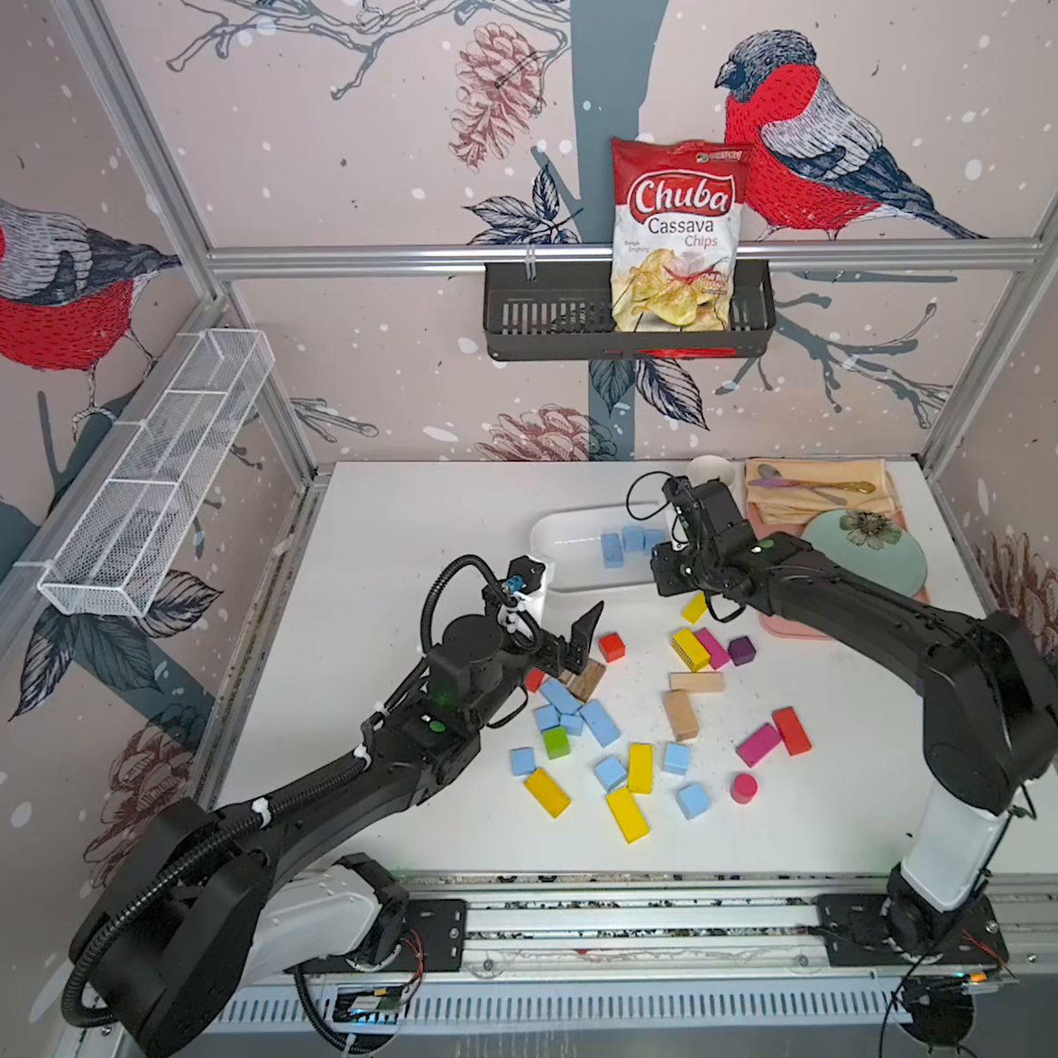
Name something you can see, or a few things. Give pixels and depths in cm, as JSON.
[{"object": "blue cube", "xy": [609, 770], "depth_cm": 85.5}, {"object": "white wire basket", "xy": [209, 378], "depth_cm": 91.4}, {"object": "magenta cylinder", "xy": [744, 786], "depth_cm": 83.4}, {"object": "long yellow block", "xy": [631, 822], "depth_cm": 82.4}, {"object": "blue cube", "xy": [694, 800], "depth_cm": 83.2}, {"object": "iridescent cutlery on napkin", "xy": [771, 475], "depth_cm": 118.4}]
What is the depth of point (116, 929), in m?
0.39
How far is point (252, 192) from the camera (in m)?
0.89
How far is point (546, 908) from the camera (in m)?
0.77
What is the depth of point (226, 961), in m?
0.41
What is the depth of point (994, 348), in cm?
104.8
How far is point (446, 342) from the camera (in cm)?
107.7
